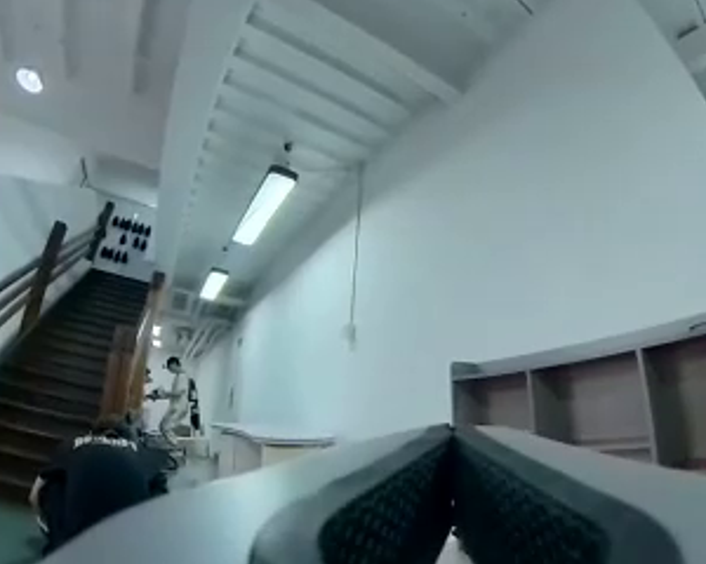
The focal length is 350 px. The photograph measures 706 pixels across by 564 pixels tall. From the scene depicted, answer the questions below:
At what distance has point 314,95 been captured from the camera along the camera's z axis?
2.063 m

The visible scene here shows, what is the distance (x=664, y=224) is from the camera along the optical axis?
0.683 m

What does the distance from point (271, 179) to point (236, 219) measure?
4.665 feet

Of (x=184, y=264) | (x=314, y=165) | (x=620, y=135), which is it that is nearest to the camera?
(x=620, y=135)

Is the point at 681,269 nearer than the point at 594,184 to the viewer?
Yes

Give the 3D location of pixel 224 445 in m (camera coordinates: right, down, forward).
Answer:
(-0.859, 1.055, 2.270)

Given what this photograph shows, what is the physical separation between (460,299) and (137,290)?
20.864 ft

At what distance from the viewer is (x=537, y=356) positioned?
913 mm

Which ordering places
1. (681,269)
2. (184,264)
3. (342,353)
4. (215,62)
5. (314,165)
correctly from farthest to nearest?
(184,264) → (314,165) → (342,353) → (215,62) → (681,269)

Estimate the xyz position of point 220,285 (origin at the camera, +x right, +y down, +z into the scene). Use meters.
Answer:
(-1.625, 0.055, 4.412)

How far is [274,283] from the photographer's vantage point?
13.602 ft

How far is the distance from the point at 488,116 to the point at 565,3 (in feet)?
2.120

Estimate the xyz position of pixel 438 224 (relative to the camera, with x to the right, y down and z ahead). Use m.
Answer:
(0.394, -0.269, 1.601)

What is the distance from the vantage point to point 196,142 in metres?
2.313

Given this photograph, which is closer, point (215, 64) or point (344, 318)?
point (215, 64)

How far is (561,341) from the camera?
3.050 ft

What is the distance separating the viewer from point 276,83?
2.003 meters

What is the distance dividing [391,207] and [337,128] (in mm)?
744

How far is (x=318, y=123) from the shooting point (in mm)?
2285

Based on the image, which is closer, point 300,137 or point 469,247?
point 469,247

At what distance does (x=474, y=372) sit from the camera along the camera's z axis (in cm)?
111.3

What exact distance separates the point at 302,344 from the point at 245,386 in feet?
6.575

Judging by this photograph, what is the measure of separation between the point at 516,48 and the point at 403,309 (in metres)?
1.394
